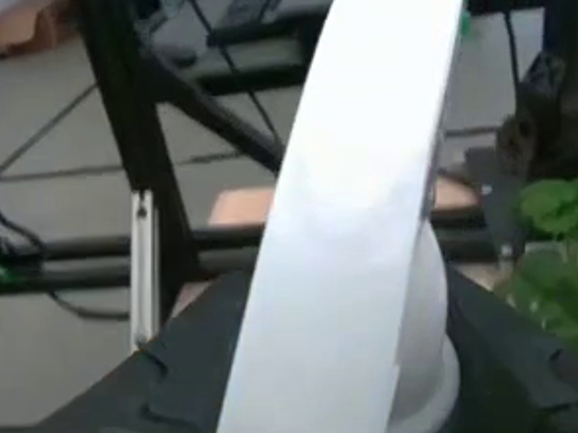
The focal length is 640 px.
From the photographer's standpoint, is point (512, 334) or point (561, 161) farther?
point (561, 161)

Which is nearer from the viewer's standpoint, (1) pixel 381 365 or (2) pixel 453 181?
(1) pixel 381 365

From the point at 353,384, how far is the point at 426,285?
2.5 centimetres

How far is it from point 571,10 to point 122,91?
0.358m

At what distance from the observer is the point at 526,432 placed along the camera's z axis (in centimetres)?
6.6

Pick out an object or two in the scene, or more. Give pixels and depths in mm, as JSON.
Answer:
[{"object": "white trigger", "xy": [353, 224], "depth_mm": 69}]

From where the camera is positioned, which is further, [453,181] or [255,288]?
[453,181]

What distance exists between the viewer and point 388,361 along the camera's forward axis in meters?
0.063

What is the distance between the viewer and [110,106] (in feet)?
1.777

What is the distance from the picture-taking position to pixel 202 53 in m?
1.101

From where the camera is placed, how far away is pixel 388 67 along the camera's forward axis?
0.076 m

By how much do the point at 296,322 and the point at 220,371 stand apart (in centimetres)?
1.1

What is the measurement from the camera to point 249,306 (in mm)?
67

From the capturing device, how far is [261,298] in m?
0.067

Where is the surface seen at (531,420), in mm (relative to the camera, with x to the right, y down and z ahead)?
(24, 20, 65)

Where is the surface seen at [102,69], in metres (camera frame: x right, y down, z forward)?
(-0.156, -0.123, 0.524)

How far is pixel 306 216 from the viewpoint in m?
0.070

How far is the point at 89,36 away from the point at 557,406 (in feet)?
1.681
